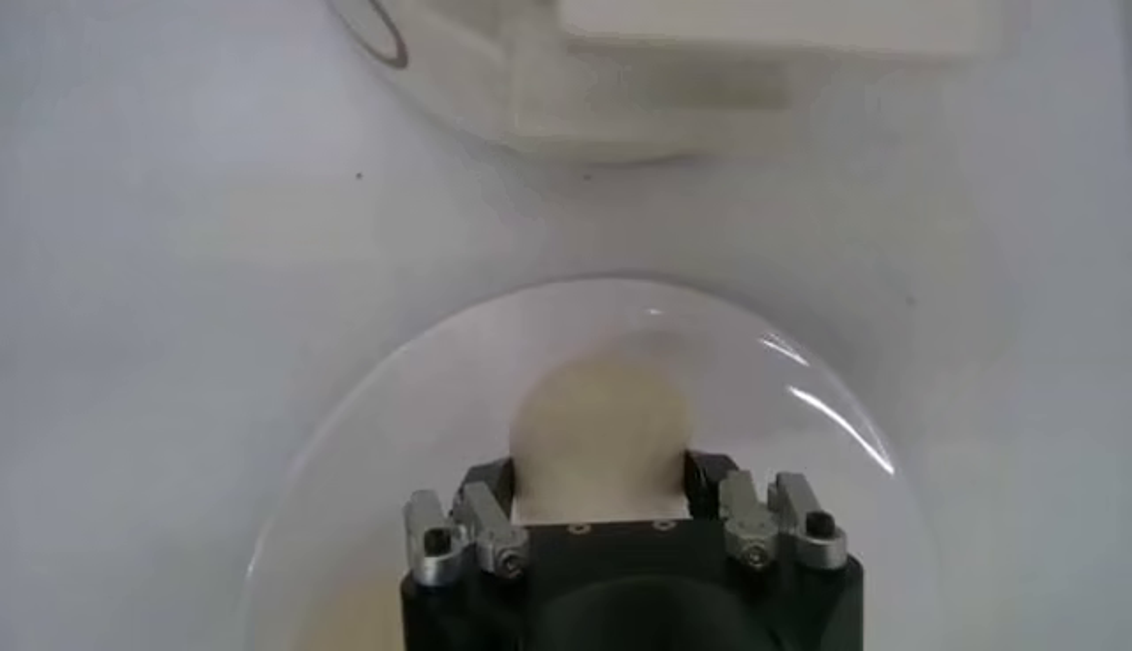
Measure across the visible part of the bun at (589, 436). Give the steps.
Actual size ≈ 7.1 cm
Opposite edges: (512, 436), (690, 436)
Size in pixels = 690 − 512 = 178 px
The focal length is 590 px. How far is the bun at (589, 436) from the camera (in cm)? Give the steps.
Distance = focal length × actual size / size in pixels = 590 × 7.1 / 178 = 23.5 cm
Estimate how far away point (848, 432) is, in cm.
29.7
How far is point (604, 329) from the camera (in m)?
0.283
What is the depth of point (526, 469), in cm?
22.8
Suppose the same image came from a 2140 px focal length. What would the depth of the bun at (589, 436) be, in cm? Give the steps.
Distance = focal length × actual size / size in pixels = 2140 × 7.1 / 178 = 85.4 cm
